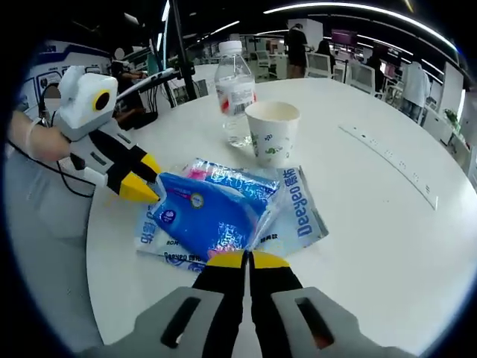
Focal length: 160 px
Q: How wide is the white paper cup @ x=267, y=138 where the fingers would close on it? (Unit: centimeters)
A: 5.5 centimeters.
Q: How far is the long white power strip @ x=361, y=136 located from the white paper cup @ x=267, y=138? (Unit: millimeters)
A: 257 millimeters.
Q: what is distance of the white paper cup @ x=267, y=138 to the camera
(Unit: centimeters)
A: 18.3 centimeters.
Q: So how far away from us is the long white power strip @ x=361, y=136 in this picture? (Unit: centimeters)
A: 27.2 centimeters.
